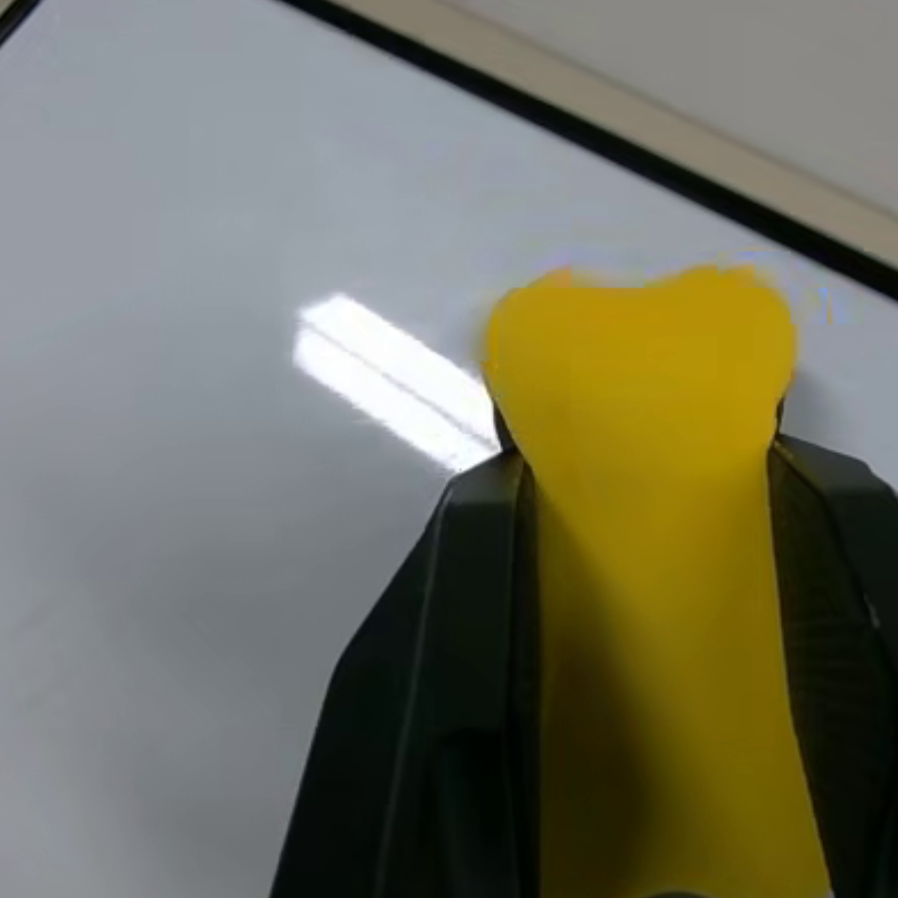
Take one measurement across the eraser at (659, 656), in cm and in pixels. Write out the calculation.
Real size ≈ 6.3 cm
Edges: (635, 286), (675, 892)
Size in the image = √((675 - 635)² + (892 - 286)²) = 607 px
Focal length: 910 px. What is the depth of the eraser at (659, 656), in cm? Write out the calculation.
Distance = focal length · real size / size in the image = 910 · 6.3 / 607 = 9.4 cm
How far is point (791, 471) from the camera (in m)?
0.087
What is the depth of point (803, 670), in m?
0.083
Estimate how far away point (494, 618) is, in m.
0.068
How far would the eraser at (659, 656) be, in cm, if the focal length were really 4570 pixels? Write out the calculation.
Distance = focal length · real size / size in the image = 4570 · 6.3 / 607 = 47.4 cm
